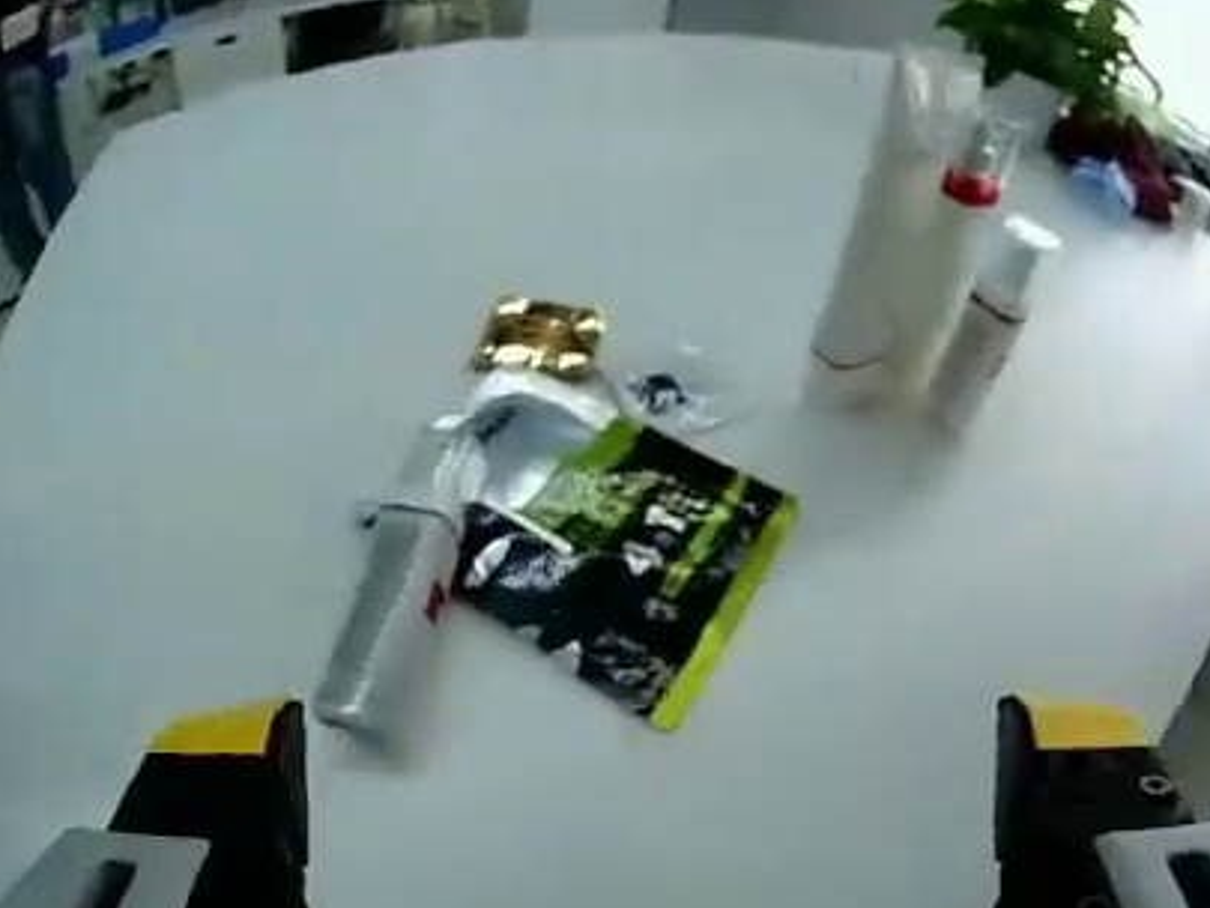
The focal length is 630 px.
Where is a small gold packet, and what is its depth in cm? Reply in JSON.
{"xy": [539, 336], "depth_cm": 33.6}
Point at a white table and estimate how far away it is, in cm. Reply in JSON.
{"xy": [216, 300], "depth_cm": 34.5}
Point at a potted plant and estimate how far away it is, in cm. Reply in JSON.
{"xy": [1050, 13], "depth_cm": 65.5}
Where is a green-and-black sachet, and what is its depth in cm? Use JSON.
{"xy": [616, 568], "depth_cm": 23.9}
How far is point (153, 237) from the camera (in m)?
0.404
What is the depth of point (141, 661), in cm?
18.4
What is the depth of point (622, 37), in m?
0.963
